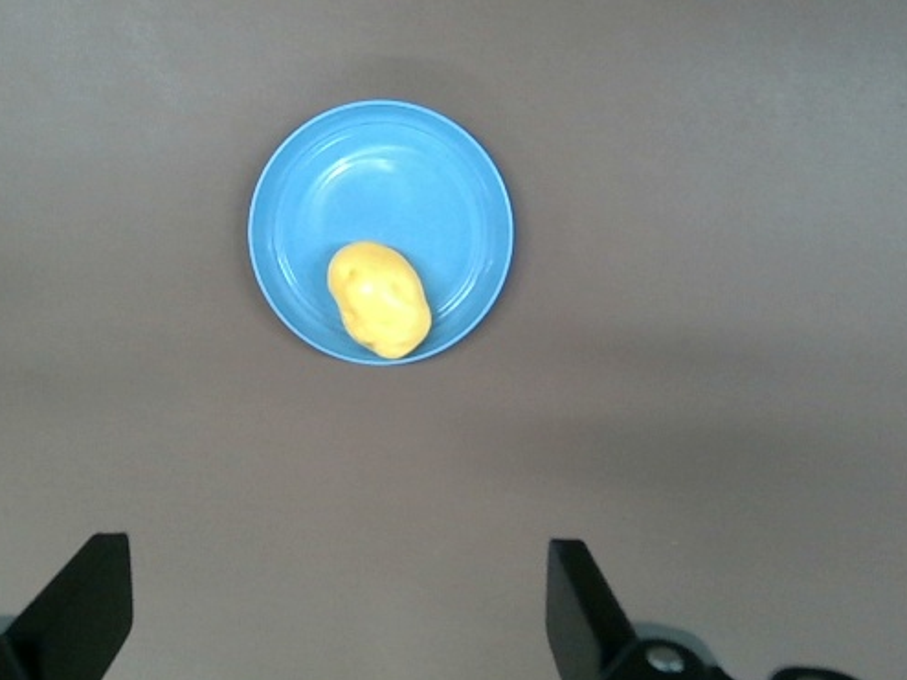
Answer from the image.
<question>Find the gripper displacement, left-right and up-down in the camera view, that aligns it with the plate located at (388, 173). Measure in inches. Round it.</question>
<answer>Aligning the claw with the plate in the gripper's own frame takes 0 in right and 4 in up.</answer>
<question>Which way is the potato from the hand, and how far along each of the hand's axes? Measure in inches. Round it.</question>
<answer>To bring the fingertips to the potato, the gripper must move 0 in right, 1 in up and 14 in forward.</answer>
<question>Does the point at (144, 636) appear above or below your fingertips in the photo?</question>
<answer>In the photo, the point at (144, 636) is below the fingertips.</answer>
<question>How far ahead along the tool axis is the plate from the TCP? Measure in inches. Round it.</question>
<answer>In the gripper's forward direction, the gap from the tips to the plate measures 16 in.</answer>
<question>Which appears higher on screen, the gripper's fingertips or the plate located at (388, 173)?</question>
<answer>The plate located at (388, 173) is higher in the picture.</answer>
